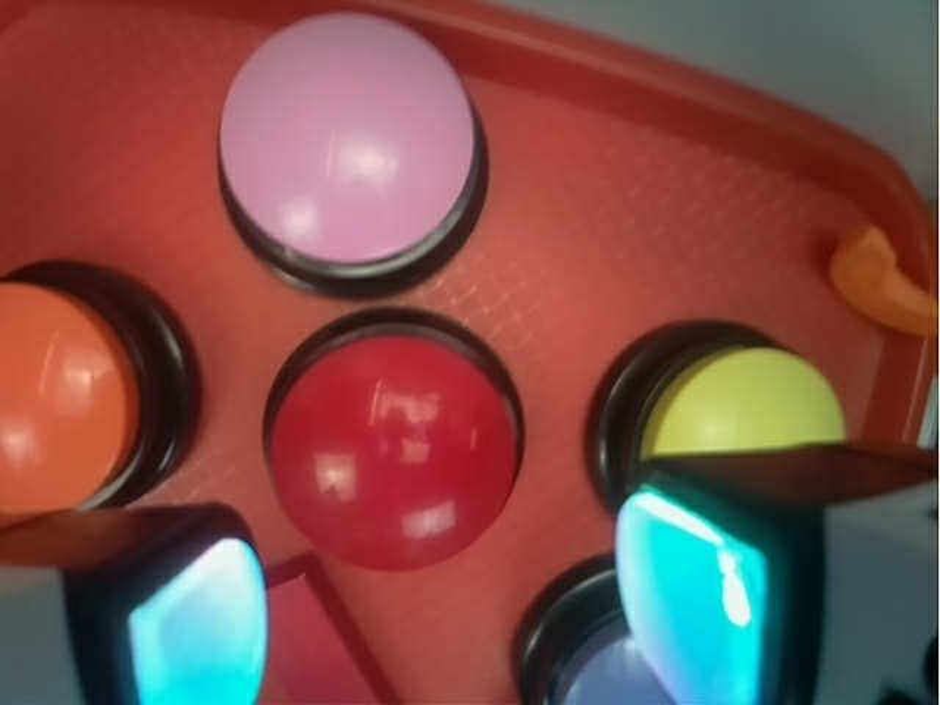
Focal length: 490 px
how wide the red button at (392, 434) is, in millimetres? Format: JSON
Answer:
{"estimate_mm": 72}
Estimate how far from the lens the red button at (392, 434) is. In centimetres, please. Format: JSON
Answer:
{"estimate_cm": 13.2}
